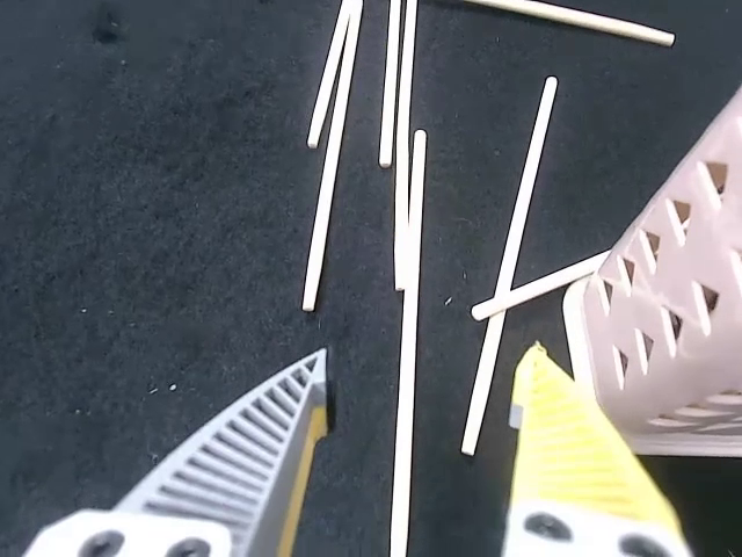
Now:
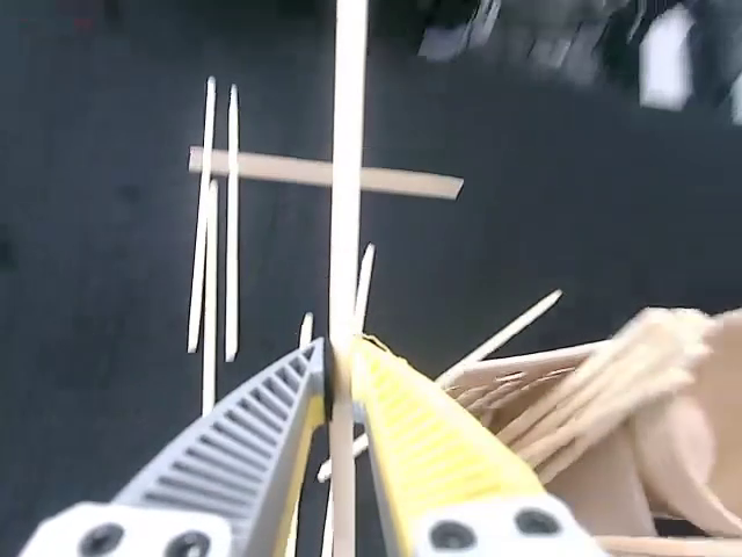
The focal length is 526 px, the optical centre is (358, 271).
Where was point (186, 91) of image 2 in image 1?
out of view
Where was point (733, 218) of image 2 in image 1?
out of view
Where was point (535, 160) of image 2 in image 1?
out of view
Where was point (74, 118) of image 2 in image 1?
out of view
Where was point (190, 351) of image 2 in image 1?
[304, 147]
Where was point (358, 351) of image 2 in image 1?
moved
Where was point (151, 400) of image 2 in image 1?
[245, 193]
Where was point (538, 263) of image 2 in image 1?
out of view
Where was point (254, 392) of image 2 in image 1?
on the gripper
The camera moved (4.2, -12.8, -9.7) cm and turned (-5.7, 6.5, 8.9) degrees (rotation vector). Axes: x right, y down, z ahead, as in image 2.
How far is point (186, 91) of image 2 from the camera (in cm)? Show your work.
Match in image 1: out of view, so can't triangulate
Depth by eye ≈ 41.0 cm
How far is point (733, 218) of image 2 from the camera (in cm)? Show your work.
Match in image 1: out of view, so can't triangulate
Depth by eye ≈ 42.6 cm
